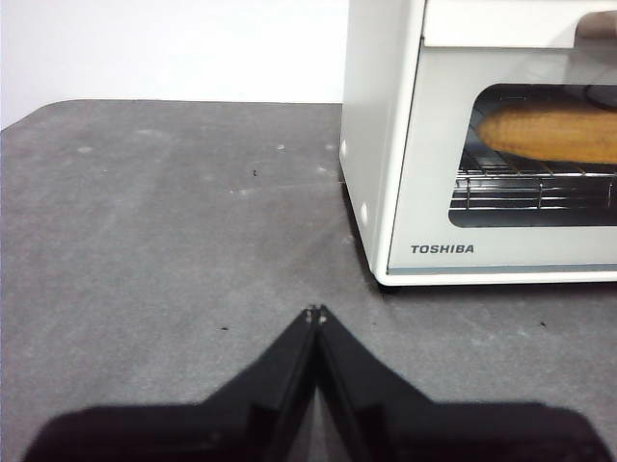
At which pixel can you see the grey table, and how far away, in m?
(165, 221), 0.398 m

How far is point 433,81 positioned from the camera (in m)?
0.221

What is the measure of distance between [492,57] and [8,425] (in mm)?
309

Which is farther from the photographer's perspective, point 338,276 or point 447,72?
point 338,276

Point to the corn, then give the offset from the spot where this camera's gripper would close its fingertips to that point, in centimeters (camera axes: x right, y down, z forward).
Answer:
(549, 133), offset (12.9, -8.4, 12.0)

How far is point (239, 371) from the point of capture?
260 millimetres

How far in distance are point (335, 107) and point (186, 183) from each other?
0.325 metres

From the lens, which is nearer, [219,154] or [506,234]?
[506,234]

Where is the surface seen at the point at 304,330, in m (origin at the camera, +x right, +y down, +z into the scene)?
(-0.003, 0.025, 0.110)

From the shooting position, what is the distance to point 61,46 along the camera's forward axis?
0.661 m

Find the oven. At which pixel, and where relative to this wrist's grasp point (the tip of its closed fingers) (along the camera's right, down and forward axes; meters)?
(439, 206), offset (0.073, -0.045, 0.140)

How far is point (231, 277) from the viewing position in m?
0.333

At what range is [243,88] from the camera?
713 mm

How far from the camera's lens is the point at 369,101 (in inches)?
11.51

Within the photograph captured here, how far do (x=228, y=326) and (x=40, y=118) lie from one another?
525 mm

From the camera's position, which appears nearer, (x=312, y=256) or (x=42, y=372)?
(x=42, y=372)

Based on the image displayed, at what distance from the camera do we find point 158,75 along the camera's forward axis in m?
0.693

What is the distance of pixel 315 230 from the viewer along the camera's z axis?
0.391 metres

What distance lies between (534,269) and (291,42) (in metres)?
0.534

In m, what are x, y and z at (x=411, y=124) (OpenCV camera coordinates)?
(0.051, -0.057, 0.234)
